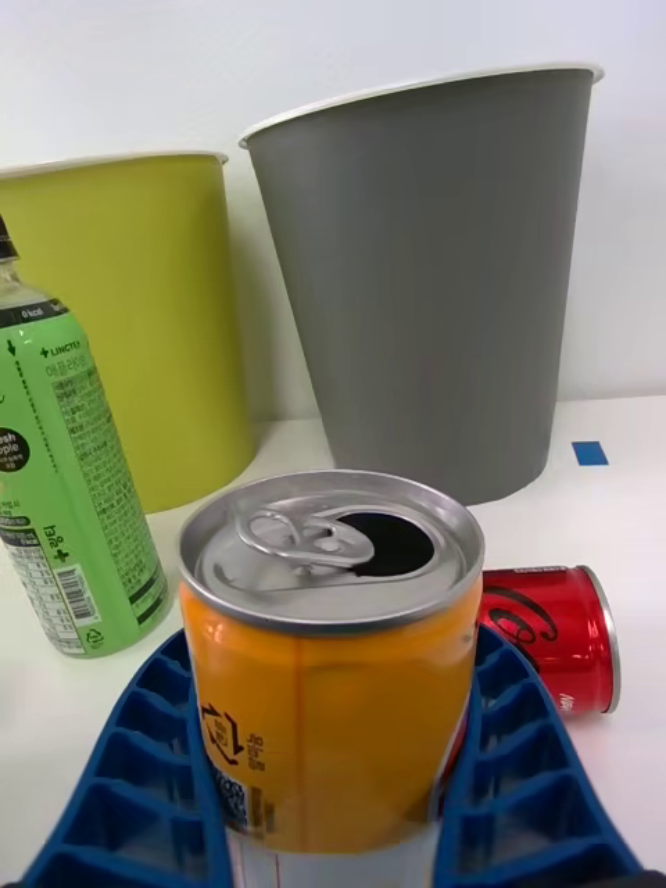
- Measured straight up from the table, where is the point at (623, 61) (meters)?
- Measured up from the table, the point at (623, 61) is at 0.245m.
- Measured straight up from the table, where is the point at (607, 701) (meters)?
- Relative to the table, the height of the point at (607, 701) is 0.022m.
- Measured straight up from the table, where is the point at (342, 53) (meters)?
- Measured up from the table, the point at (342, 53) is at 0.282m.
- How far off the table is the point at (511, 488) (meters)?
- Relative to the table, the height of the point at (511, 488) is 0.000m.
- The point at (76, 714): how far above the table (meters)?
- The point at (76, 714) is 0.000m above the table.
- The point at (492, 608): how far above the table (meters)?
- Relative to the table, the height of the point at (492, 608) is 0.050m.
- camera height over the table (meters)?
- The camera is 0.187m above the table.
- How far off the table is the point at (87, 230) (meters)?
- Measured up from the table, the point at (87, 230) is at 0.192m.
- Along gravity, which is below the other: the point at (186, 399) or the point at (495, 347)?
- Of the point at (186, 399) and the point at (495, 347), the point at (186, 399) is lower.
